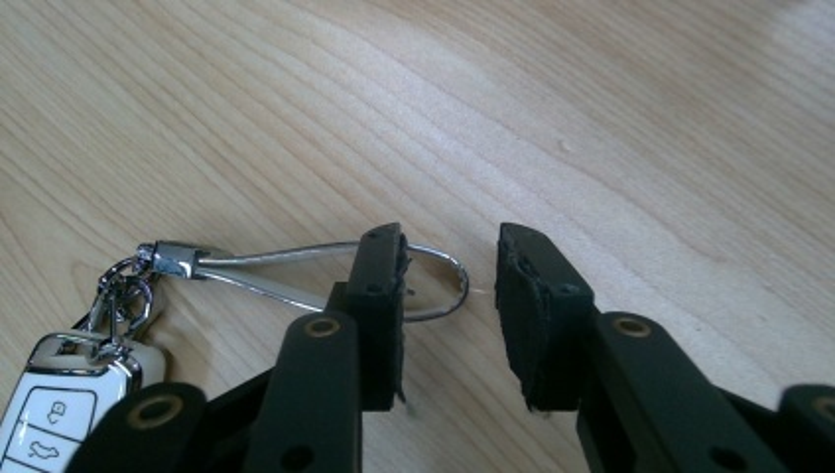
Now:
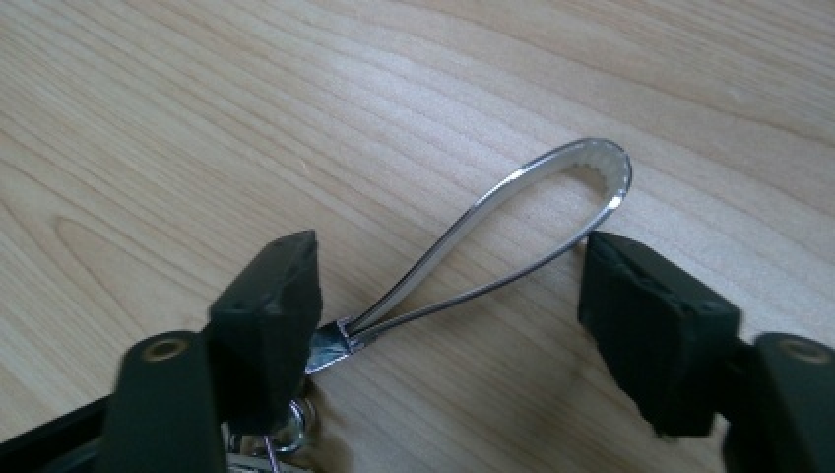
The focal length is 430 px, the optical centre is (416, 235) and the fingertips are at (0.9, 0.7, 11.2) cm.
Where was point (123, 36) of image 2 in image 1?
out of view
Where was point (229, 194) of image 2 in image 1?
[131, 157]
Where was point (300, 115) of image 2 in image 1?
[204, 97]
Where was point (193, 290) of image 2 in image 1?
[86, 238]
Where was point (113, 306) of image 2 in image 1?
[11, 241]
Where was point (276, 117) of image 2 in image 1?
[183, 95]
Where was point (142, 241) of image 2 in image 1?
[47, 187]
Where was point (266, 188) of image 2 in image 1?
[164, 157]
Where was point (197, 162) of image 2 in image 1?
[108, 124]
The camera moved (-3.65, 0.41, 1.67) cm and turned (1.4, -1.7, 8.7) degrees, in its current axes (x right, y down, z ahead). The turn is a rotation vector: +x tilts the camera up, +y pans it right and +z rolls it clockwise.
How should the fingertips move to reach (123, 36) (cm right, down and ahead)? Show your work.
Match in image 1: out of view, so can't triangulate
Estimated depth: about 13.8 cm
Right of the camera = (x - centre x) * depth / focal length = (123 - 416) * 13.8 / 430 = -9.4 cm
Down from the camera = (y - centre y) * depth / focal length = (36 - 235) * 13.8 / 430 = -6.4 cm
Offset = (right, down, depth) - fingertips = (-9.4, -6.4, 13.8) - (0.9, 0.7, 11.2) = (-10.3, -7.1, 2.6) cm
Between the fingers? no
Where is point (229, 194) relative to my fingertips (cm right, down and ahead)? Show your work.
Match in image 1: (131, 157)
Lens distortion: small
With the camera's turn undone = (131, 157) rotated by (-1.4, 1.7, -8.7) degrees = (142, 211)
Shift in x = 142 - 229 = -87 px
Pixels from centre = 142 - 416 = -274 px
Depth = (focal length * move right - pixels from centre * move ahead) / shift = (430 * (-3.65) - (-274) * 1.67) / (-87) = (-1569.5 - (-457.58)) / (-87) = -1111.92 / (-87) = 12.8 cm
Right of the camera = (x - centre x) * depth / focal length = (229 - 416) * 12.8 / 430 = -5.6 cm
Down from the camera = (y - centre y) * depth / focal length = (194 - 235) * 12.8 / 430 = -1.2 cm
Offset = (right, down, depth) - fingertips = (-5.6, -1.2, 12.8) - (0.9, 0.7, 11.2) = (-6.5, -1.9, 1.6) cm
Between the fingers? no
